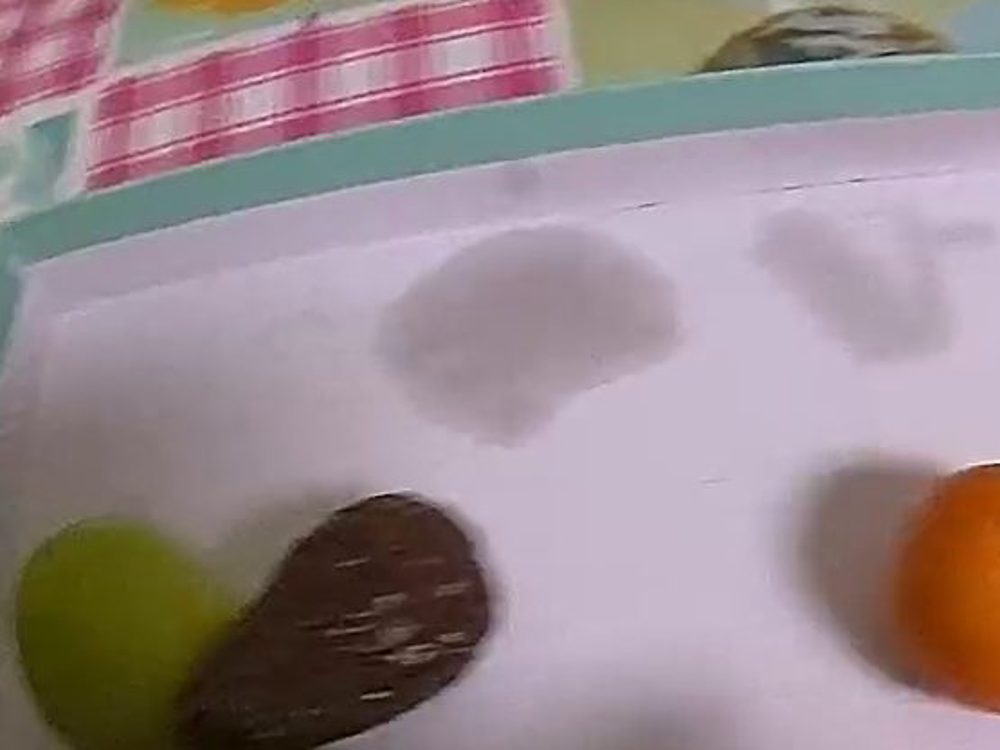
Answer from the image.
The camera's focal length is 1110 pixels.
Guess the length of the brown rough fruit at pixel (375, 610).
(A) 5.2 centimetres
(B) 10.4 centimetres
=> A
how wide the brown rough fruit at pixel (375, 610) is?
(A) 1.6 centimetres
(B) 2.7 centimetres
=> B
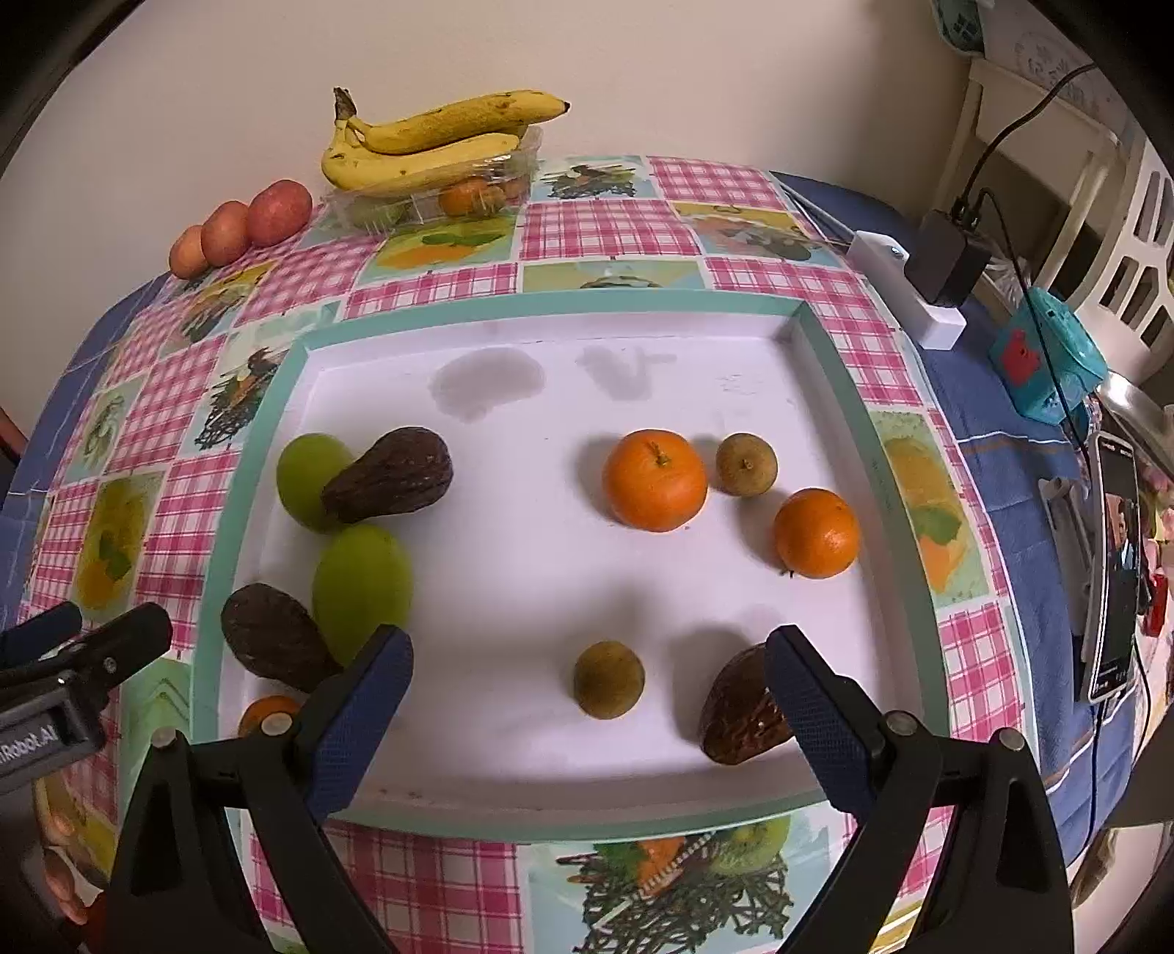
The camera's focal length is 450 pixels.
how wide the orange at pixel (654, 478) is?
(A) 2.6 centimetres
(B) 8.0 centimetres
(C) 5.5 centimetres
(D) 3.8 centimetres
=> D
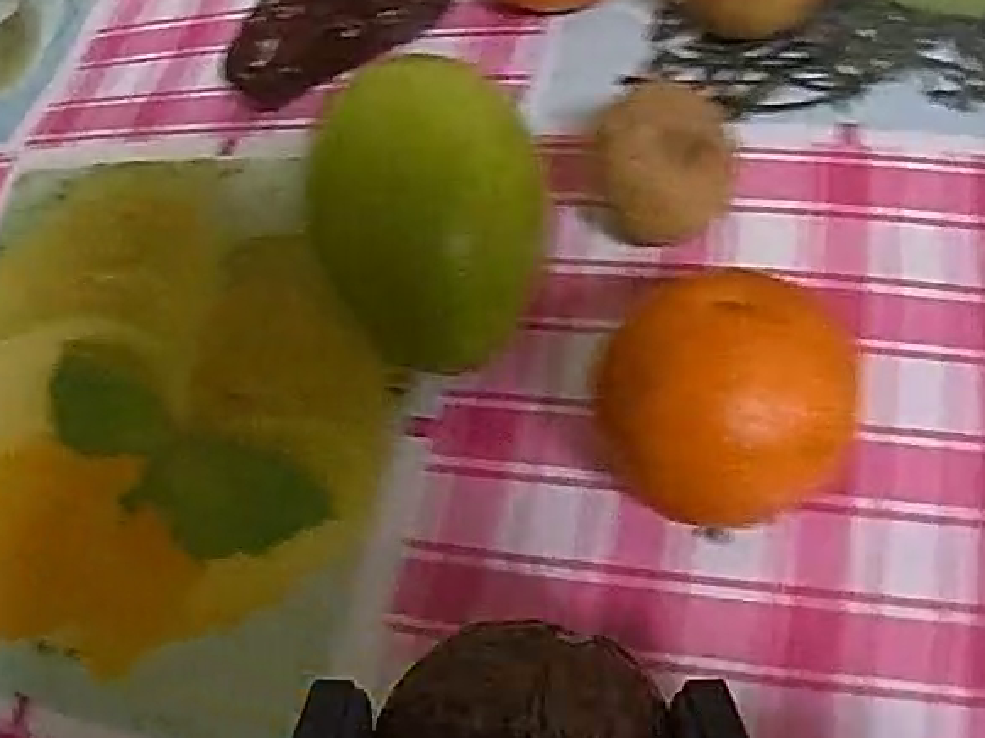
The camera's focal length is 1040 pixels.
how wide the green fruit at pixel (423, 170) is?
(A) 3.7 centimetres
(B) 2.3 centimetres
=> A
